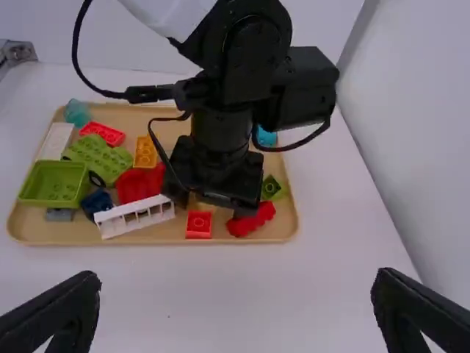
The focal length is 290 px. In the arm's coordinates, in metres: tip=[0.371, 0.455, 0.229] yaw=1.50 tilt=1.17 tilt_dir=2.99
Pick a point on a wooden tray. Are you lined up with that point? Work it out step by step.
Wooden tray: at (28, 228)
Spot straight below the gripper: below the image
Gap right in the image ≈ -0.221 m
Gap up in the image ≈ 0.153 m
Image right, in the arm's axes = (cos(yaw), sin(yaw)) = (cos(1.50), sin(1.50)) = (0.071, 0.997)
Image up, in the arm's axes = (-sin(yaw), cos(yaw)) = (-0.997, 0.071)
Move = gap right * image right + gap up * image up = -0.221 * (0.071, 0.997) + 0.153 * (-0.997, 0.071) = (-0.168, -0.209) m
New position = tip + move = (0.371, 0.455) + (-0.168, -0.209) = (0.203, 0.246) m
Distance to move = sqrt((-0.168)^2 + (-0.209)^2) = 0.268 m
Lined up (within 0.02 m)? 0.268 >= 0.02, so no
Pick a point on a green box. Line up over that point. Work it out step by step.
Green box: at (56, 184)
Spot straight below the gripper: below the image
Gap right in the image ≈ -0.203 m
Gap up in the image ≈ 0.209 m
Image right, in the arm's axes = (cos(yaw), sin(yaw)) = (cos(1.50), sin(1.50)) = (0.071, 0.997)
Image up, in the arm's axes = (-sin(yaw), cos(yaw)) = (-0.997, 0.071)
Move = gap right * image right + gap up * image up = -0.203 * (0.071, 0.997) + 0.209 * (-0.997, 0.071) = (-0.223, -0.188) m
New position = tip + move = (0.371, 0.455) + (-0.223, -0.188) = (0.148, 0.267) m
Distance to move = sqrt((-0.223)^2 + (-0.188)^2) = 0.292 m
Already lined up (within 0.02 m)? 0.292 >= 0.02, so no
